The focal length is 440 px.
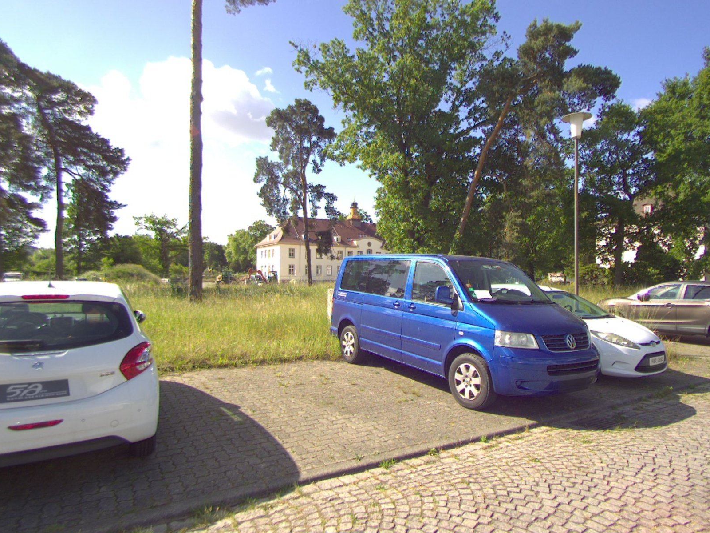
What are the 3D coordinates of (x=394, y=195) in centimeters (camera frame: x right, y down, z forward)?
(351, -608, 3891)

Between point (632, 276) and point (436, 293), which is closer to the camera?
point (436, 293)

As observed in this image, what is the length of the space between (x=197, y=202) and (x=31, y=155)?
30102 millimetres

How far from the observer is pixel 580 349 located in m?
5.42

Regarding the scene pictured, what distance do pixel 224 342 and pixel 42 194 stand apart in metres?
38.1

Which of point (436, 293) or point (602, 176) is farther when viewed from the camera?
point (602, 176)

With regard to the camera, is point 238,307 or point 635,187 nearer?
point 238,307

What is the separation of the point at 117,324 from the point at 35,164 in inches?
2051

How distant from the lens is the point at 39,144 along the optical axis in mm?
41753

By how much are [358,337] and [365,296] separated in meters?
0.77

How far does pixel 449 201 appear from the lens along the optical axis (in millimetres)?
39447

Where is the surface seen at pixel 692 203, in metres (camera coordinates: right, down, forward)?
(27.83, -4.99, 36.17)

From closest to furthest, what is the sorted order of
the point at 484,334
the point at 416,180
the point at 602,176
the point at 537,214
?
the point at 484,334 < the point at 416,180 < the point at 602,176 < the point at 537,214

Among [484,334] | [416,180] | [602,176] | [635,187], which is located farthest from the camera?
[602,176]

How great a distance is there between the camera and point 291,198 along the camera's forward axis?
52580mm

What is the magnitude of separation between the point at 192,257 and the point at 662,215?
39768 mm

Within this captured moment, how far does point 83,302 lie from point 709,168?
57.3 m

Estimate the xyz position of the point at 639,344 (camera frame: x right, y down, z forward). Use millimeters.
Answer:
(4376, 1153, 6721)

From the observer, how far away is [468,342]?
5.42m

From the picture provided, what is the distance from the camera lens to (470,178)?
34.8 metres

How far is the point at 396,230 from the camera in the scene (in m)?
38.7

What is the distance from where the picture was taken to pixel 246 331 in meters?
9.02

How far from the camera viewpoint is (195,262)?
52.3 feet
